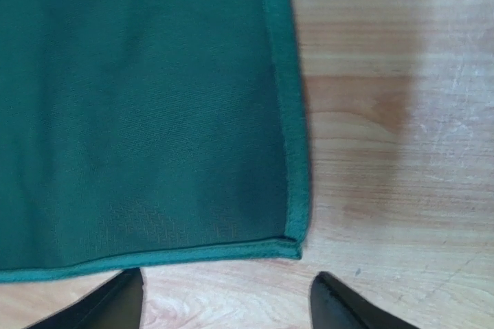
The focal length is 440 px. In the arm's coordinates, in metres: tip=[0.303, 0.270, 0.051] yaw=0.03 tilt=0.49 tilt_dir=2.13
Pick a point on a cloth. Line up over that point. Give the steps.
Cloth: at (50, 128)
Spot straight below the gripper: (248, 234)
Offset right in the picture ≈ -0.083 m
Offset up in the picture ≈ 0.041 m
Picture right, in the arm's axes = (cos(yaw), sin(yaw)) = (cos(0.03), sin(0.03)) = (1.000, 0.030)
Picture up, in the arm's axes = (-sin(yaw), cos(yaw)) = (-0.030, 1.000)
Move = offset right * picture right + offset up * picture up = -0.083 * (1.000, 0.030) + 0.041 * (-0.030, 1.000) = (-0.084, 0.039) m
New position = tip + move = (0.303, 0.270) + (-0.084, 0.039) = (0.219, 0.309) m
Length of the move = sqrt((-0.084)^2 + 0.039^2) = 0.093 m
Lined up to begin with (within 0.02 m)? 0.093 >= 0.02, so no
